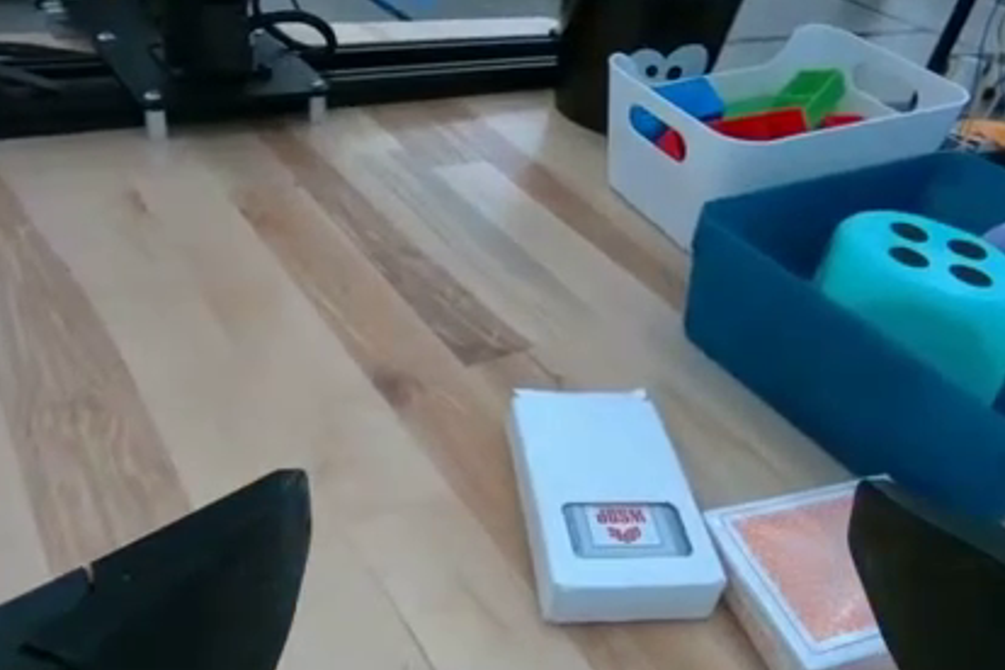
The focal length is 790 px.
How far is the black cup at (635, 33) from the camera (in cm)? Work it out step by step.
Actual span ≈ 12.3 cm
Opposite edges: (560, 32), (728, 36)
Span in pixels = √((728 - 560)² + (36 - 32)²) = 168 px
Distance = focal length · actual span / span in pixels = 790 · 12.3 / 168 = 57.8 cm
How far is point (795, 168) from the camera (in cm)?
43.2
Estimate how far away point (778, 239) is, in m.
0.431
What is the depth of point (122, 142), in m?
0.478
